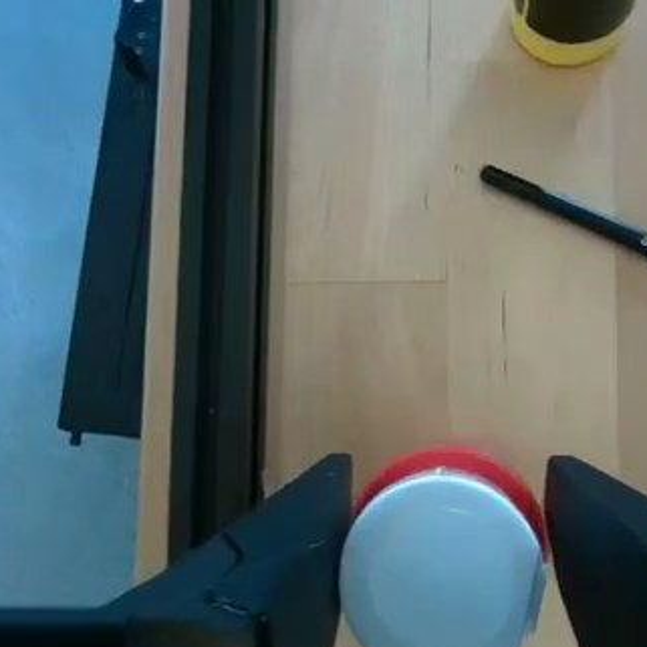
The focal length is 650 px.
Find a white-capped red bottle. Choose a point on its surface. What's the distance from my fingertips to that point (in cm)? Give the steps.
Where the fingertips would meet: at (447, 483), depth ≈ 11.0 cm
White-capped red bottle: at (440, 565), depth ≈ 8.2 cm
Forward = object depth - fingertip depth = 8.2 - 11.0 = -2.8 cm
Right of the fingertips ≈ -0.3 cm
Down from the fingertips ≈ 0.6 cm
Straight-line distance = sqrt(forward^2 + right^2 + down^2) = sqrt((-2.8)^2 + (-0.3)^2 + 0.6^2) = 2.9 cm
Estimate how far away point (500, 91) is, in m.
0.189
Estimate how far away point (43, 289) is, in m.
1.111
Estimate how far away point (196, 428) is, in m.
0.172
